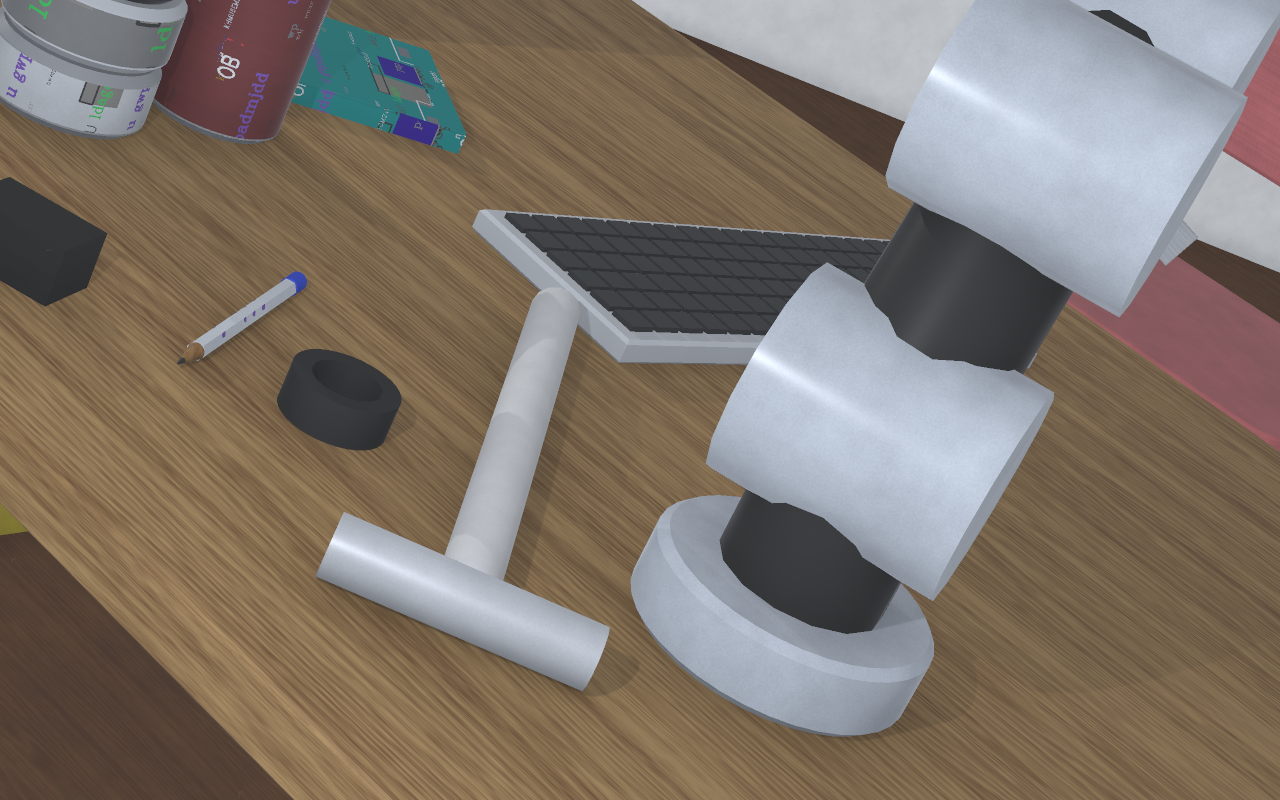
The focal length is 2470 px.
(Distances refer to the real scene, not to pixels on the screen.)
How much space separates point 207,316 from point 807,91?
3.781 m

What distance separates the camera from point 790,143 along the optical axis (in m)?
1.700

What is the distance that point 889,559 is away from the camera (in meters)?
0.973

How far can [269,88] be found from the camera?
4.142 feet

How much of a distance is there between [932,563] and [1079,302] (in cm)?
178.4

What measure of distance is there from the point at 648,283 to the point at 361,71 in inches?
9.24

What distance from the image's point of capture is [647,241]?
1358mm

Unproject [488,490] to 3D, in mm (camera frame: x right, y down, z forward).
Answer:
(-61, 37, 1002)

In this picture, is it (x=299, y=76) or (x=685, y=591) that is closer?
(x=685, y=591)

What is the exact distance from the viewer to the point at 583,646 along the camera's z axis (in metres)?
0.931

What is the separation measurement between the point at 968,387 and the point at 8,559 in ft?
4.816

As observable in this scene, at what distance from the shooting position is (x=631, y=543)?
1.072 m

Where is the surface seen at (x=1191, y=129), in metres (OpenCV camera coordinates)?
(0.205, -0.101, 0.920)

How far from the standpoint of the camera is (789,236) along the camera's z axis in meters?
1.469

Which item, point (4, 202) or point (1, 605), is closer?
point (4, 202)

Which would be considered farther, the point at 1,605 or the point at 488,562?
the point at 1,605

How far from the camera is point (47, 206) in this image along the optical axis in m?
1.050
